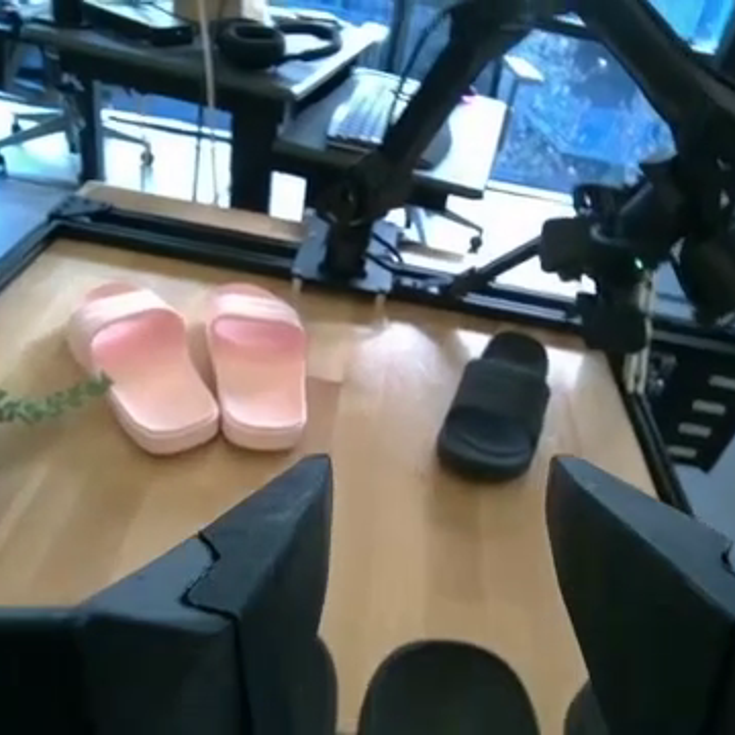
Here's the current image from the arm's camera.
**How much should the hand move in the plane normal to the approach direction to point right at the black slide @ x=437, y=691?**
1.2 cm right and 16.2 cm down.

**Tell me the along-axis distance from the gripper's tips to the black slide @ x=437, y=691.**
11.6 cm.

